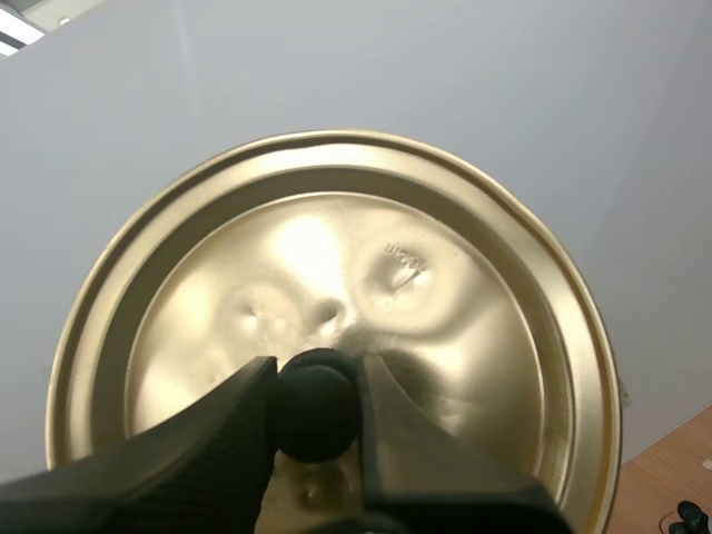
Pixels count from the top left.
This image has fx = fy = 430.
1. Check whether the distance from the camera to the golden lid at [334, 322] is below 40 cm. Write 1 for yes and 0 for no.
1
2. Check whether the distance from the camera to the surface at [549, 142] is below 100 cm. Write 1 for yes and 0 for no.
1
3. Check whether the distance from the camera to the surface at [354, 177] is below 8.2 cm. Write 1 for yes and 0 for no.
0
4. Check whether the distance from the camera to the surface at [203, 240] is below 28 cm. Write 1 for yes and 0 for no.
1
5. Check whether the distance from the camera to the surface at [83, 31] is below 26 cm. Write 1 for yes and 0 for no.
0
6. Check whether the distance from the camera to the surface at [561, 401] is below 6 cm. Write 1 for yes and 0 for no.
0
